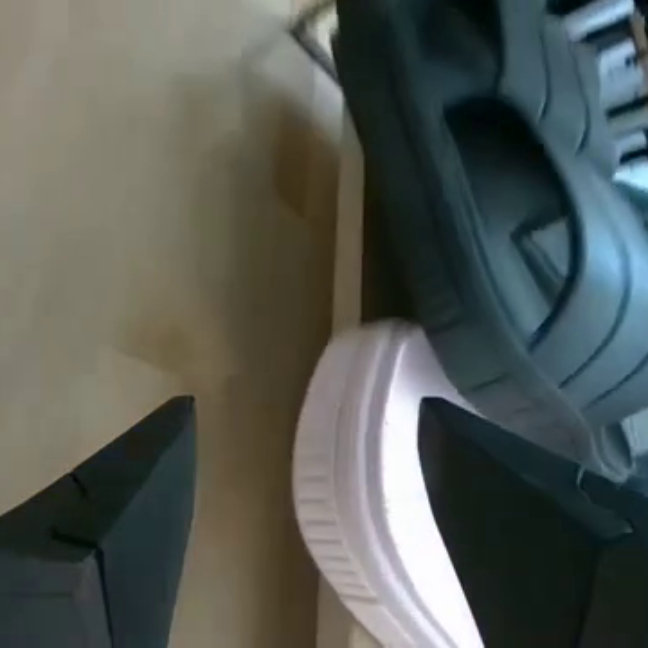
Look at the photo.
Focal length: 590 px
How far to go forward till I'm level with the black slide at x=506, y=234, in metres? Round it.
Around 0.08 m.
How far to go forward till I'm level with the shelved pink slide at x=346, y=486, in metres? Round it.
Around 0.03 m.
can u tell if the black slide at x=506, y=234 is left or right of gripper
Right.
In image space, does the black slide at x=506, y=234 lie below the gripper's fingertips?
No.
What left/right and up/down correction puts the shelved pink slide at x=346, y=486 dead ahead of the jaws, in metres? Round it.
Right: 0.01 m, down: 0.04 m.
